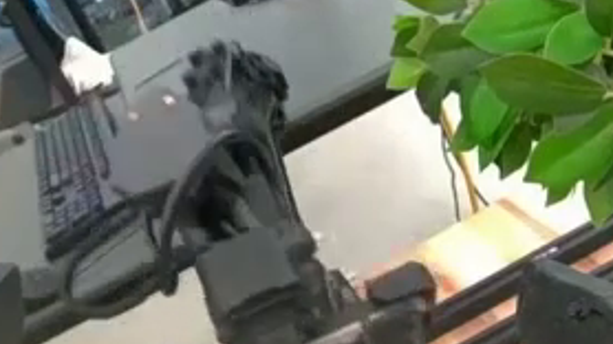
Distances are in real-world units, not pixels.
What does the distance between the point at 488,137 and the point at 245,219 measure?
14.0 cm

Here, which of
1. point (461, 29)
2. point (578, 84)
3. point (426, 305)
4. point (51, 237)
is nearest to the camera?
point (578, 84)

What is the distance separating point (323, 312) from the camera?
41.1cm

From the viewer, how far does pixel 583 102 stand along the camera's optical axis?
30.0cm

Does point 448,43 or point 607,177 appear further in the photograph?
point 448,43

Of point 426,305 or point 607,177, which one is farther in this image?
point 426,305

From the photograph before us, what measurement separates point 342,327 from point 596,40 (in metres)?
0.200

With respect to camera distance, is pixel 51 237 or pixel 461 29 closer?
pixel 461 29

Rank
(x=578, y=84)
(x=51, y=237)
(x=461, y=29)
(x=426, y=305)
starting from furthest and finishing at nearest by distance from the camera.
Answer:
(x=51, y=237)
(x=426, y=305)
(x=461, y=29)
(x=578, y=84)

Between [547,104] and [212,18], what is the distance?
104.5 cm

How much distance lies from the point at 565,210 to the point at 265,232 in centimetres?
47.3

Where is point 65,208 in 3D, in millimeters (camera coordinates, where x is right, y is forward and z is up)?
(-346, 985, -52)

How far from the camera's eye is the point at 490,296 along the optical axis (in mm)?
701

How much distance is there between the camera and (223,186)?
1.358ft

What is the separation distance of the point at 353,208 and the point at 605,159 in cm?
198.8

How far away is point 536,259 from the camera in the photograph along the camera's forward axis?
2.361 ft

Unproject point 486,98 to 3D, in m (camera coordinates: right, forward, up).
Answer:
(0.084, 0.354, 0.035)

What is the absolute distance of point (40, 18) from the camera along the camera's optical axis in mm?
3411

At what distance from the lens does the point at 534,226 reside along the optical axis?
772 millimetres

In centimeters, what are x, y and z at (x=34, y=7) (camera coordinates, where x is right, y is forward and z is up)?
(-135.5, 339.0, 81.7)

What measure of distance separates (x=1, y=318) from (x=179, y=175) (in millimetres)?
307

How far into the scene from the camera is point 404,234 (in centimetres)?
211.0

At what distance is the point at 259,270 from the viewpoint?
0.387m
